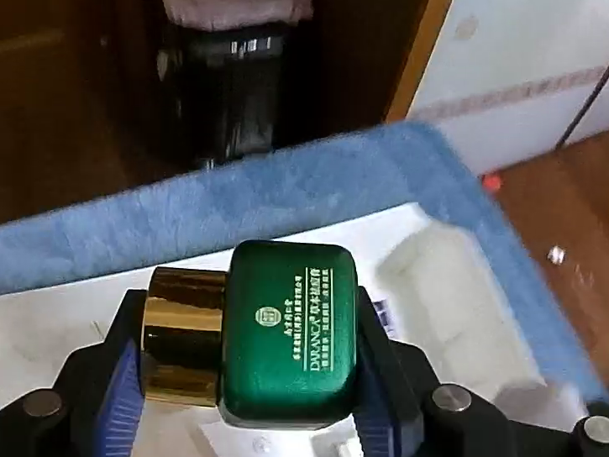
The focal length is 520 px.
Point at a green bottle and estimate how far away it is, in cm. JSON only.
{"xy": [261, 342], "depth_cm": 9.5}
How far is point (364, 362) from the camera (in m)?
0.092
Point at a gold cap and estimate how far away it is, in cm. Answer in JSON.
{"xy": [181, 315], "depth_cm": 10.1}
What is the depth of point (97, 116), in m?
1.309
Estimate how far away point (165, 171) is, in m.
1.223
